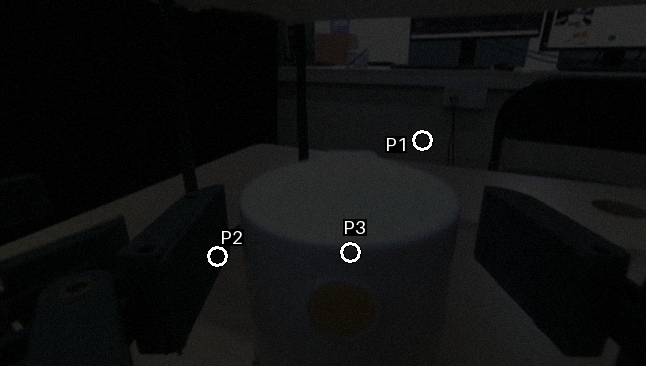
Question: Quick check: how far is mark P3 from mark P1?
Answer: 153.8 centimeters

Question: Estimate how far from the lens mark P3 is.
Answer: 6.7 centimeters

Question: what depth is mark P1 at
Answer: 152.1 centimeters

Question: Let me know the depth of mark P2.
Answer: 9.2 centimeters

